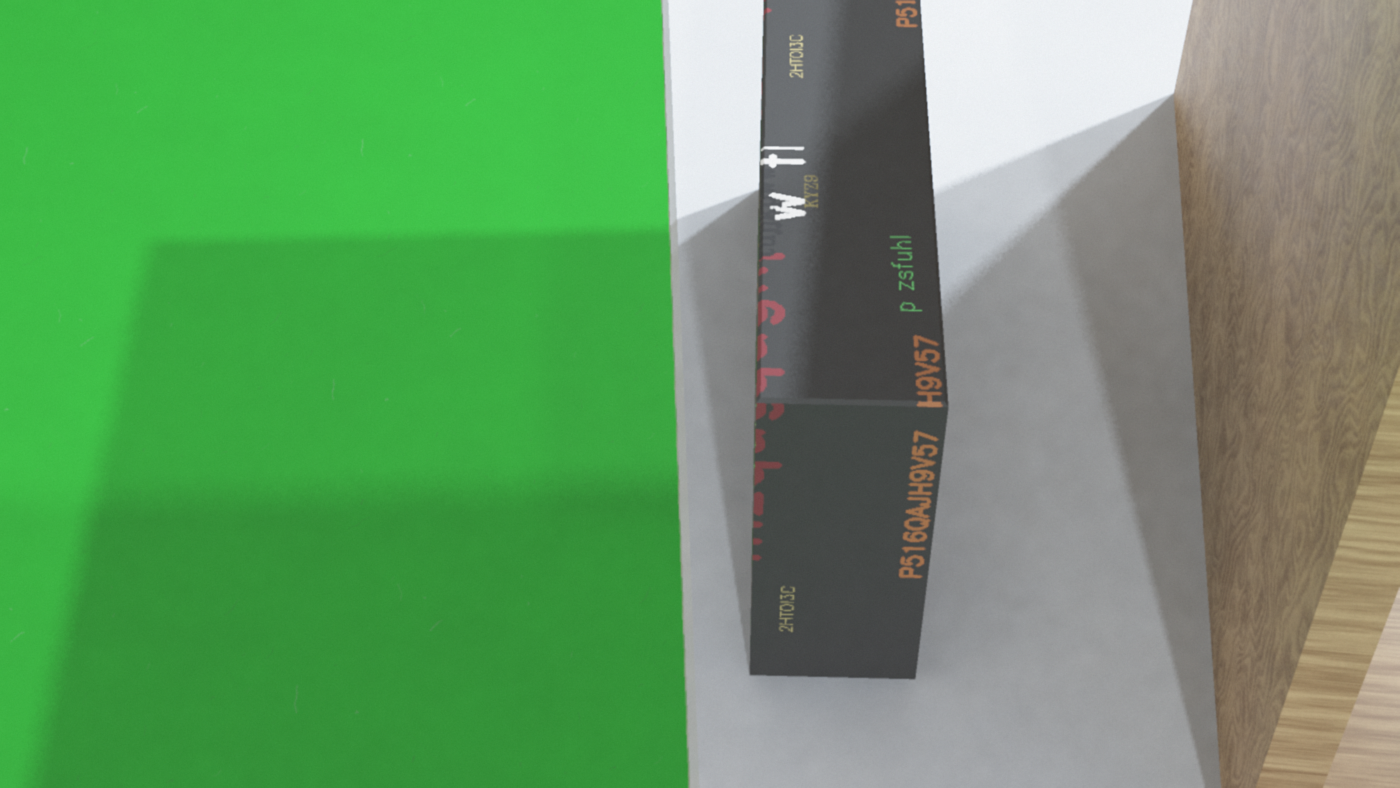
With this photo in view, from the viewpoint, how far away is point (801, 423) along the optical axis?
1.377 feet

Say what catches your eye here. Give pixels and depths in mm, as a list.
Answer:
- box (845,343): 426 mm

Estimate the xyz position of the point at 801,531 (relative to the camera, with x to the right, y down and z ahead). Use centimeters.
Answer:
(2.1, 2.9, 44.4)

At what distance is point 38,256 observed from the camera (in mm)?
1514

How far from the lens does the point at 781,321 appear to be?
16.95 inches

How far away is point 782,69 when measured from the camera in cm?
48.8

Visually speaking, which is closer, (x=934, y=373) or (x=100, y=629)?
(x=934, y=373)

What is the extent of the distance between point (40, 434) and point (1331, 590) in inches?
45.52

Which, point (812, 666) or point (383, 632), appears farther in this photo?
point (383, 632)

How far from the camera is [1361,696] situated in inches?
18.21

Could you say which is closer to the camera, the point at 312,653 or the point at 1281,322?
the point at 1281,322

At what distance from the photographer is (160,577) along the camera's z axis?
1.311 meters

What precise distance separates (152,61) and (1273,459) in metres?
1.384

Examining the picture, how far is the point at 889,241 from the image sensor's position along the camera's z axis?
44.7 cm

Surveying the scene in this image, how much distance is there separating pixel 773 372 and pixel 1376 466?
121mm

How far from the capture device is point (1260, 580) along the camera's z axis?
436 mm

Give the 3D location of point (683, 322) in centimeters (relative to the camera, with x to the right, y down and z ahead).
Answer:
(-0.4, -1.9, 56.2)

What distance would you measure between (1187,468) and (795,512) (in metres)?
0.134
